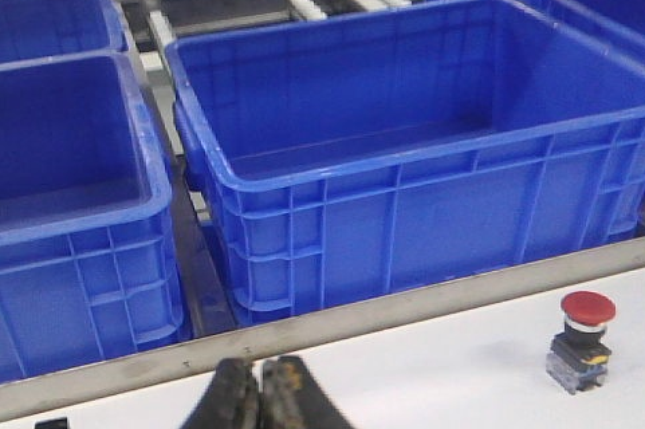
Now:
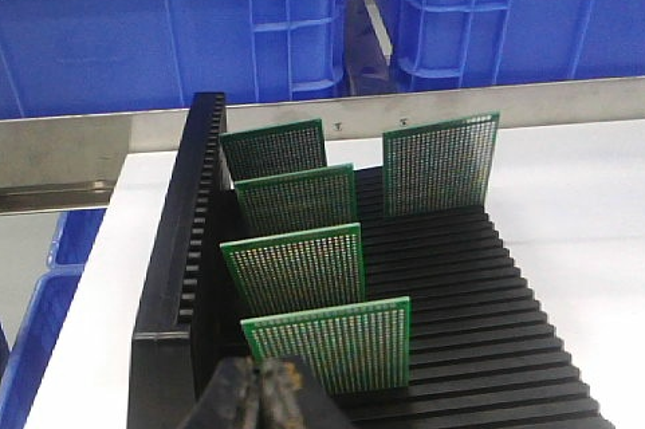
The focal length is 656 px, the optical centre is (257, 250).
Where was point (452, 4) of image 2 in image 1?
[273, 253]
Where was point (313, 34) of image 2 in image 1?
[149, 295]
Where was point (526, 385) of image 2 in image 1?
out of view
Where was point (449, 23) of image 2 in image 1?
[274, 266]
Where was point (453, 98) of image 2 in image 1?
[289, 325]
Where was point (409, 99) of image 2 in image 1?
[249, 332]
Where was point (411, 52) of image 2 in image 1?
[244, 286]
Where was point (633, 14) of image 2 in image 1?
[428, 237]
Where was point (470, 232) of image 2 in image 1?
out of view
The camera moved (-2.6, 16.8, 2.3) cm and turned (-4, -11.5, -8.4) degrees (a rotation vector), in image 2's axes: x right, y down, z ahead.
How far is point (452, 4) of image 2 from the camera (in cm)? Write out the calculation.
In image 1: (273, 253)
Lens distortion: small
Without the rotation = (273, 253) rotated by (4, 11.5, 8.4) degrees = (410, 219)
Disparity in y = 219 - 4 = 215 px
Pixels from centre = 219 - 250 = -31 px
Depth = (focal length · move down - pixels from centre · move ahead) / disparity = (656 · 16.8 - (-31) · 2.3) / 215 = (11020.8 - (-71.3)) / 215 = 11092.1 / 215 = 51.6 cm
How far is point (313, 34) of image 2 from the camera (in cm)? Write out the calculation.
In image 1: (149, 295)
Lens distortion: small
Without the rotation = (149, 295) rotated by (4, 11.5, 8.4) degrees = (279, 242)
Disparity in y = 242 - 34 = 208 px
Pixels from centre = 242 - 250 = -8 px
Depth = (focal length · move down - pixels from centre · move ahead) / disparity = (656 · 16.8 - (-8) · 2.3) / 208 = (11020.8 - (-18.4)) / 208 = 11039.2 / 208 = 53.1 cm
